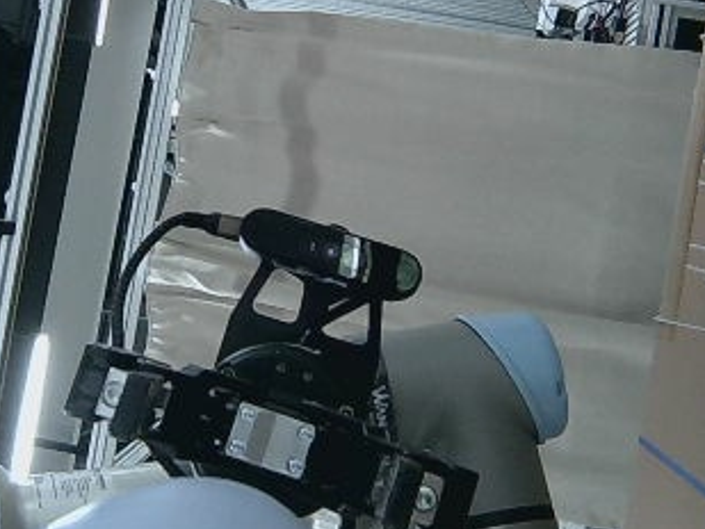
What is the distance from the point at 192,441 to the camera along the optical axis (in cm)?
43.8

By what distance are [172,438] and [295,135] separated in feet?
5.444

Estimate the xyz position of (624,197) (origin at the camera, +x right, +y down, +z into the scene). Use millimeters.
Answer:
(514, -129, 2027)

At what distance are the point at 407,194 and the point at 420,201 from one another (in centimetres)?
3.0

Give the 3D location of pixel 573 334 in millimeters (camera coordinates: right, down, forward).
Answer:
(418, 131, 2029)

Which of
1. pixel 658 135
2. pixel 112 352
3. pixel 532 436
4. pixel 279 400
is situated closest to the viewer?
pixel 112 352

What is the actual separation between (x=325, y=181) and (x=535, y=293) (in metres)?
0.456

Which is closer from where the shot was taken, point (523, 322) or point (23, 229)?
point (523, 322)

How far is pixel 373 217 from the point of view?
6.716ft

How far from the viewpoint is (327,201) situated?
6.733ft

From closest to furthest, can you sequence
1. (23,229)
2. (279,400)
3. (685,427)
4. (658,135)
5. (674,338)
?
1. (279,400)
2. (685,427)
3. (674,338)
4. (23,229)
5. (658,135)

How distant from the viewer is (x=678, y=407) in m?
1.338

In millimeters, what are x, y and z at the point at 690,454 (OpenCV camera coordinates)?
(392, 221, 1262)

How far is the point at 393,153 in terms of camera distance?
6.723ft

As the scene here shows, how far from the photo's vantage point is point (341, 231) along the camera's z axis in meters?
0.520

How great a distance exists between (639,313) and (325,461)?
1.682m

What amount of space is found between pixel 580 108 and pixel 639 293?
0.369m

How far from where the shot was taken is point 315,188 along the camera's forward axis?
2.054 m

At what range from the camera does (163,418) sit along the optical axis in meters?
0.427

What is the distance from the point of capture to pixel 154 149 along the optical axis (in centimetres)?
208.1

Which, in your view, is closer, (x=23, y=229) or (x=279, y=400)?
(x=279, y=400)

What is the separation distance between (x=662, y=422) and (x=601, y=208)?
71.0 cm

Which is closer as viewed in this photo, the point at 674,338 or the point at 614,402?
the point at 674,338
